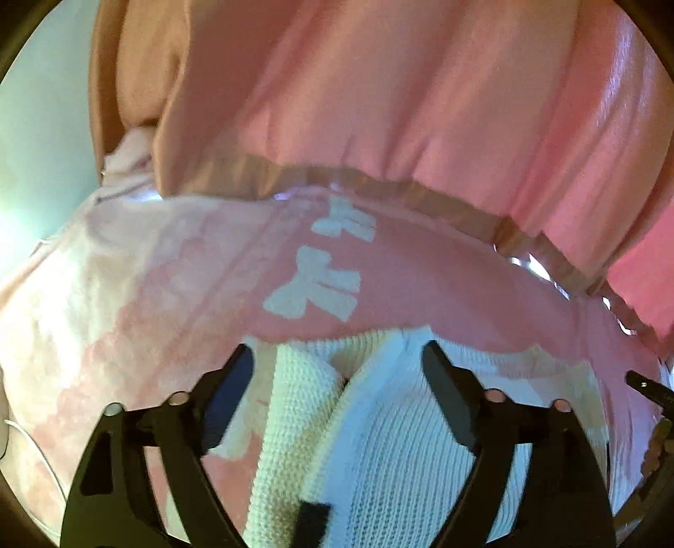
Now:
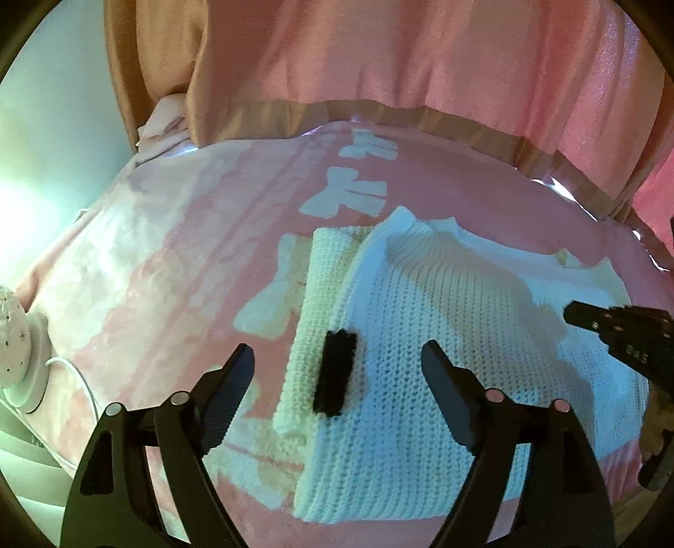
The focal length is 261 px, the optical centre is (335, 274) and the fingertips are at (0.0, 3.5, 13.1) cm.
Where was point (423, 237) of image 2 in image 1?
[402, 367]
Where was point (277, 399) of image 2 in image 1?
[243, 524]
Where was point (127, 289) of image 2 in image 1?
[79, 370]
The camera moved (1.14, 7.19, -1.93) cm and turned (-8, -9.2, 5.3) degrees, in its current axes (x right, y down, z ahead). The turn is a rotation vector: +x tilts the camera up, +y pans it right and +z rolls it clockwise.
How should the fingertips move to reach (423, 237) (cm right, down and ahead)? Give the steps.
Match in image 1: (402, 367)
Lens distortion: too large to triangulate
Estimated depth ~ 24.0 cm
Right of the camera ~ 8.5 cm
Down from the camera ~ -3.6 cm
Offset = (right, down, depth) - fingertips = (8.5, -3.6, 24.0) - (0.0, 3.5, 13.1) = (8.5, -7.1, 10.9) cm
Between the fingers? no
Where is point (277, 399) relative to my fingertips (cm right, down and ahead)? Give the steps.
Match in image 1: (243, 524)
Lens distortion: too large to triangulate
Estimated depth ~ 16.7 cm
Right of the camera ~ -4.2 cm
Down from the camera ~ 8.9 cm
Offset = (right, down, depth) - fingertips = (-4.2, 8.9, 16.7) - (0.0, 3.5, 13.1) = (-4.2, 5.4, 3.6) cm
Between the fingers? no
